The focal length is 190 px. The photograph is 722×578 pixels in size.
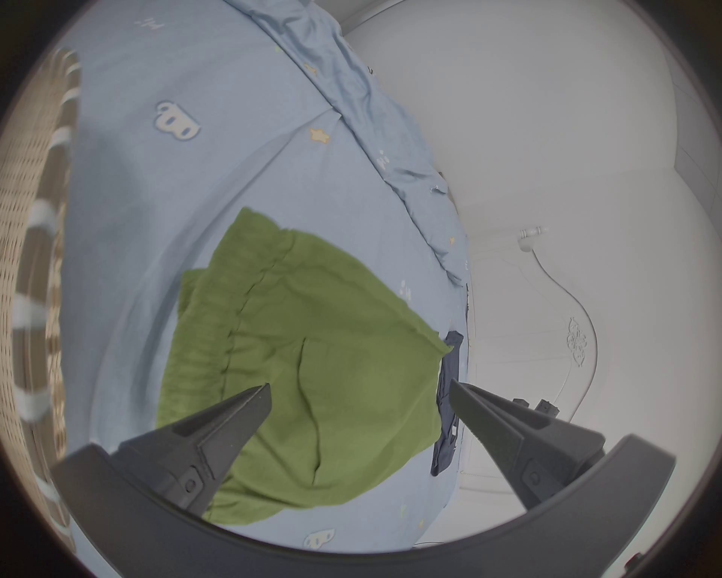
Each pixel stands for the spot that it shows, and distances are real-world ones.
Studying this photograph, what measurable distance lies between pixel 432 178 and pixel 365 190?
1.061ft

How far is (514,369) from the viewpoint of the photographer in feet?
2.37

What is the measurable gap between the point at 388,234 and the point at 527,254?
1086 millimetres

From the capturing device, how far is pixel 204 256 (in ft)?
0.38

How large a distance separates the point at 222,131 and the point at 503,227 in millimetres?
1502

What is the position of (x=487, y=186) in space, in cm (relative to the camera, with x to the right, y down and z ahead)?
(98.5, -80.5, 125.0)

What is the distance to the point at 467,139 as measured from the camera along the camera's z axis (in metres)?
1.00

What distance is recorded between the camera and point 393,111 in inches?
15.54

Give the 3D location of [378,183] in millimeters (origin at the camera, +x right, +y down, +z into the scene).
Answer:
(36, -214, 365)

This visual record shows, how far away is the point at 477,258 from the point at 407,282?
3.216 feet

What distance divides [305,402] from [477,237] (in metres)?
1.45

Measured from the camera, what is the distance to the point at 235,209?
0.453 feet

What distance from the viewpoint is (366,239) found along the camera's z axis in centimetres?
29.3

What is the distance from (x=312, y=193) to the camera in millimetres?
214

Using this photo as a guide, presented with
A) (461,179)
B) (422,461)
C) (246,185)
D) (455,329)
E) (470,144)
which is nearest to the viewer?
(246,185)

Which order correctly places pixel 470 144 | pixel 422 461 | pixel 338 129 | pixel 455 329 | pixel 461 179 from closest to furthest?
1. pixel 338 129
2. pixel 422 461
3. pixel 455 329
4. pixel 470 144
5. pixel 461 179

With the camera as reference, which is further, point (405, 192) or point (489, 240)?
point (489, 240)

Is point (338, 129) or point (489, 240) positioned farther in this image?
point (489, 240)

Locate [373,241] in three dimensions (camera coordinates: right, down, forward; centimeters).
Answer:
(2.1, -7.9, 31.0)

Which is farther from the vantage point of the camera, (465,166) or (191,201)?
(465,166)

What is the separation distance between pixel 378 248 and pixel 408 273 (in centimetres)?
11.9

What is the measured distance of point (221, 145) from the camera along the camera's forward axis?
0.13m

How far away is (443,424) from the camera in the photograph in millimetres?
448
